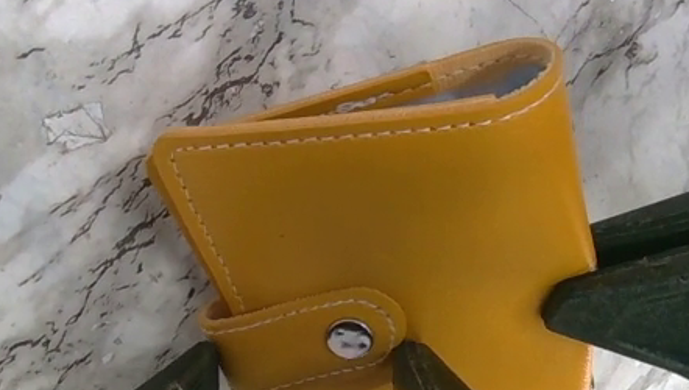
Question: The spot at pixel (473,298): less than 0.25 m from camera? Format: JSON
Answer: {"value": true}

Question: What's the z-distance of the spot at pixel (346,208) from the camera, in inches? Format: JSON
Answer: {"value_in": 4.7}

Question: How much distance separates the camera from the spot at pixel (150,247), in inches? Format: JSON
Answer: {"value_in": 5.7}

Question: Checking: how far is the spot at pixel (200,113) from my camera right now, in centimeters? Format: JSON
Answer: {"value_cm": 14.5}

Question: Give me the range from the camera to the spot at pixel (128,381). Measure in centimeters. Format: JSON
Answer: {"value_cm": 14.6}

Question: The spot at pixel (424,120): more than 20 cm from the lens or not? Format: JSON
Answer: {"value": false}

